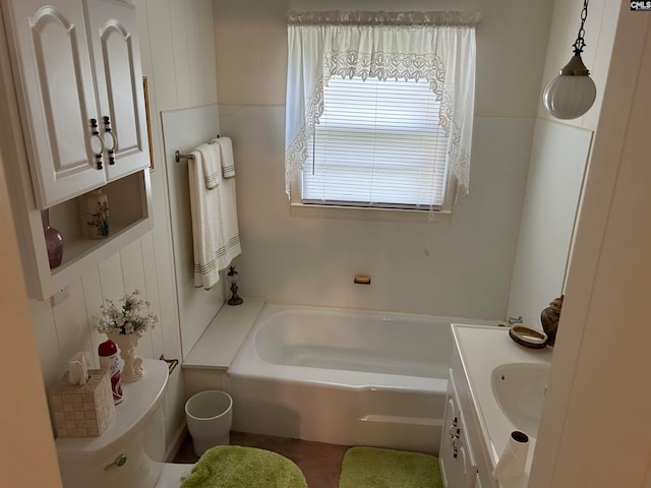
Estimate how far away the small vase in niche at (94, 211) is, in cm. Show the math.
Opposite edges: (93, 190), (99, 239)
Real size ≈ 15.5 cm
Size in pixels = sqrt((99 - 93)^2 + (239 - 190)^2) = 49 px
Focal length ≈ 470 px
Depth = focal length * real size / size in pixels = 470 * 15.5 / 49 = 148.7 cm
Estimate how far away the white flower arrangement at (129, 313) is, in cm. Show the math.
Opposite edges: (96, 320), (157, 320)
Real size ≈ 21.8 cm
Size in pixels = 157 - 96 = 61 px
Depth = focal length * real size / size in pixels = 470 * 21.8 / 61 = 168.0 cm
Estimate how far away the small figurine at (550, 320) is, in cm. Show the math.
Opposite edges: (560, 295), (550, 346)
Real size ≈ 21.3 cm
Size in pixels = sqrt((560 - 550)^2 + (346 - 295)^2) = 52 px
Depth = focal length * real size / size in pixels = 470 * 21.3 / 52 = 192.5 cm
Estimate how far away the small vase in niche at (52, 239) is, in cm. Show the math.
Opposite edges: (47, 209), (56, 267)
Real size ≈ 15.7 cm
Size in pixels = sqrt((56 - 47)^2 + (267 - 209)^2) = 59 px
Depth = focal length * real size / size in pixels = 470 * 15.7 / 59 = 125.1 cm
